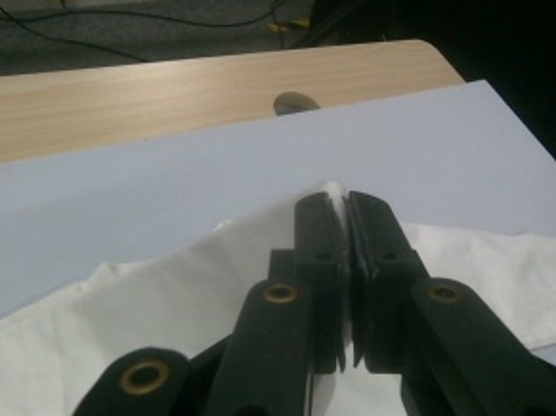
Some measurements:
Tell me the distance from the camera to the surface at (442, 113).
Answer: About 42.9 centimetres
Of the sleeve at (553, 279) and the surface at (73, 50), is the latter farther from the camera? Answer yes or no.
Answer: Yes
I'd like to know which is nearer the camera: the surface at (102, 235) or the surface at (0, 310).
Answer: The surface at (0, 310)
How far into the scene is the surface at (537, 249), counting from the camera?
Answer: About 35.6 centimetres
What depth would a depth sensor at the camera report for the surface at (20, 104)?
Answer: About 32.8 centimetres
